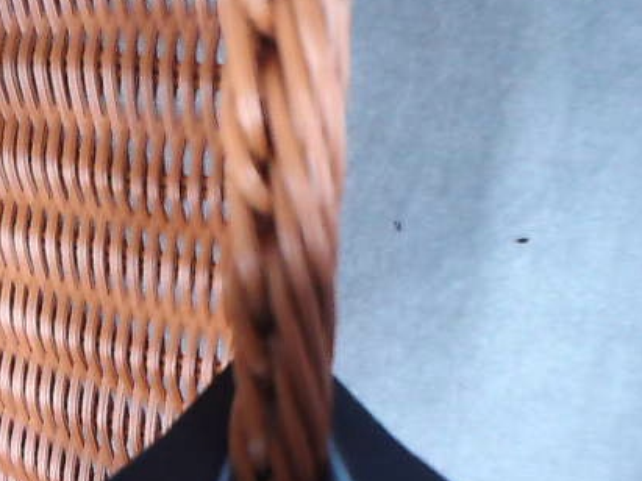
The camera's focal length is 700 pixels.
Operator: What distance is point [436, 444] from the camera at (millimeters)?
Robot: 322
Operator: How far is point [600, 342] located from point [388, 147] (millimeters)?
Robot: 129
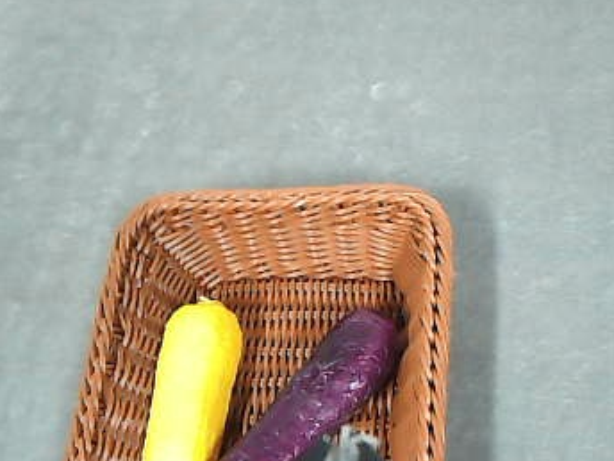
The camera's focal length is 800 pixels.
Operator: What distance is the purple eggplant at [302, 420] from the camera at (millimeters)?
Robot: 406
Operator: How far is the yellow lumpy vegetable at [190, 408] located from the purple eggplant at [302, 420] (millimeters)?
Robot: 62
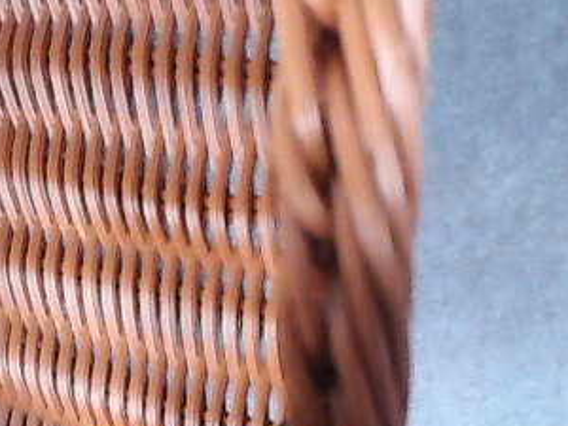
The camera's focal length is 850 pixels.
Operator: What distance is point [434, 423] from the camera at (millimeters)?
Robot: 290
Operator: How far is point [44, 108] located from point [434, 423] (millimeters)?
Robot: 170
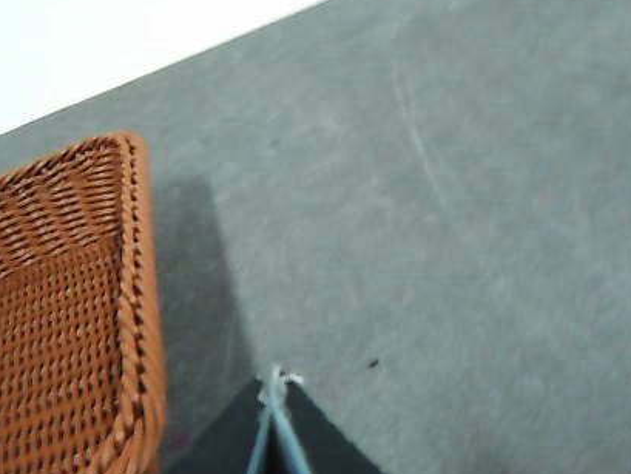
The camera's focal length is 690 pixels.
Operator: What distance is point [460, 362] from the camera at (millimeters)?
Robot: 284
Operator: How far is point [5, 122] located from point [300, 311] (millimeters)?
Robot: 519
